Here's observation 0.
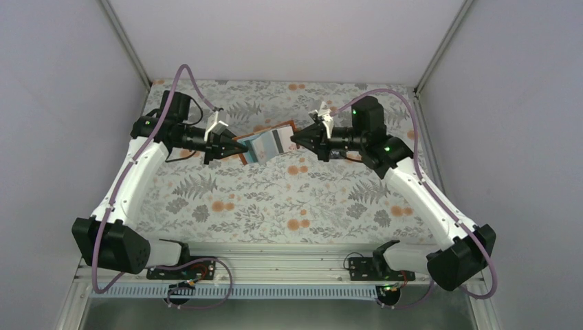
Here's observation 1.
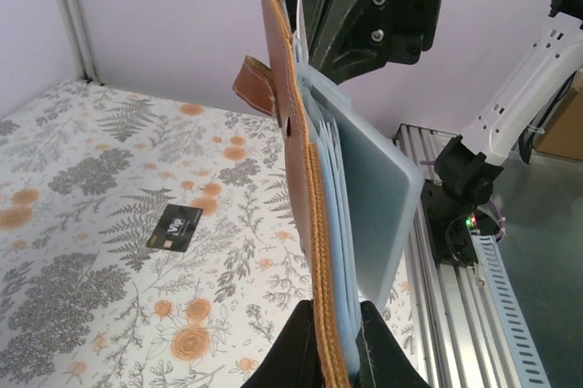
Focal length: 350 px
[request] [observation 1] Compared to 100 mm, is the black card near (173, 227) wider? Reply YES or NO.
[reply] NO
